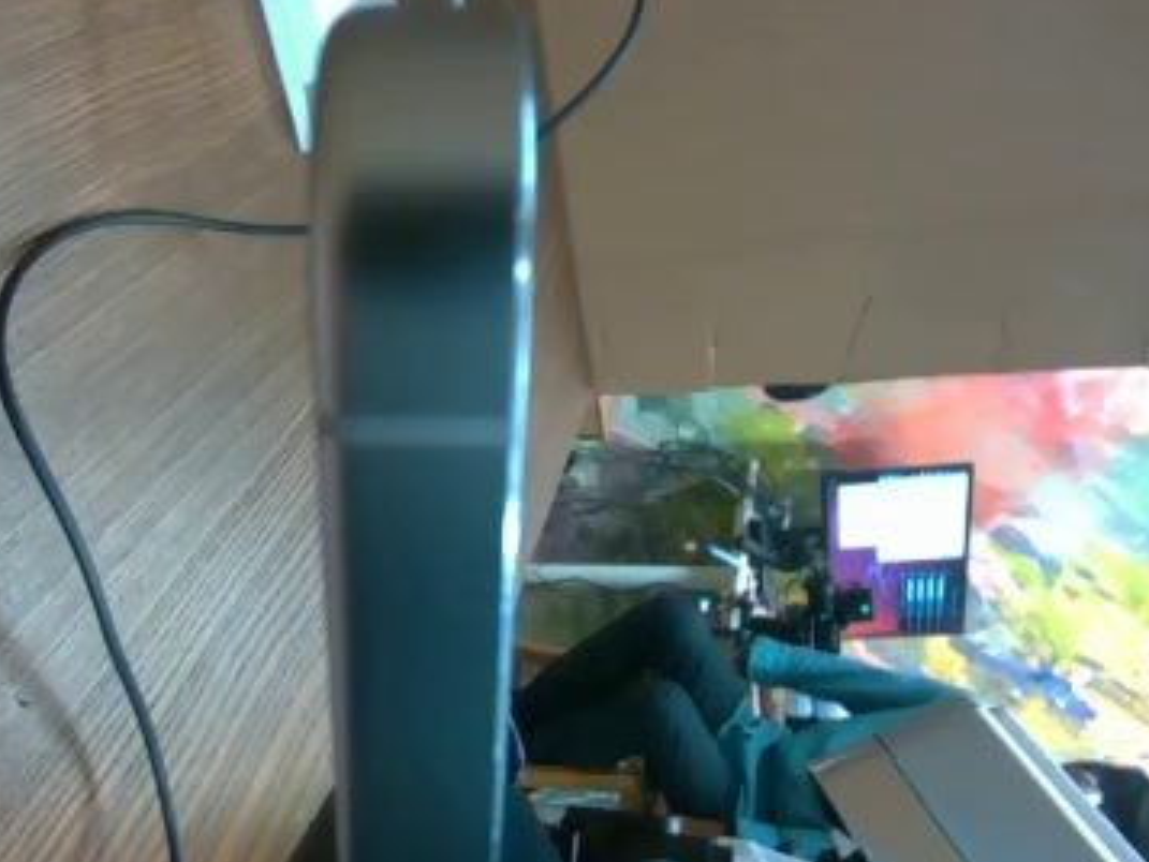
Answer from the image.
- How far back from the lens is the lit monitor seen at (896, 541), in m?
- 2.345 metres
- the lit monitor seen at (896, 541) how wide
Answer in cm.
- 30.0 centimetres
